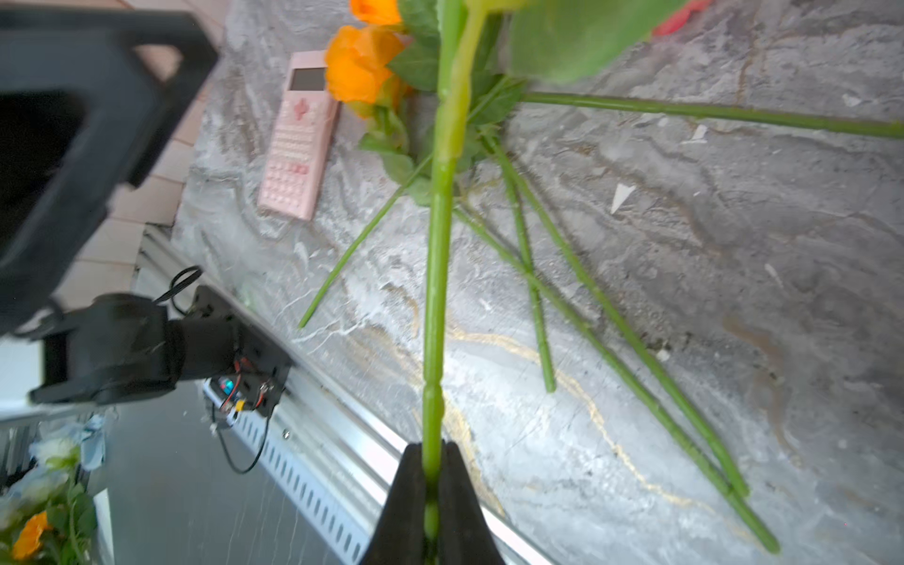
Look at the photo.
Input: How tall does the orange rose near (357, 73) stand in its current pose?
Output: 6.3 cm
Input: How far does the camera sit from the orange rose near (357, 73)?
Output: 25.1 cm
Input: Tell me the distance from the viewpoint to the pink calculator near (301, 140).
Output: 33.7 cm
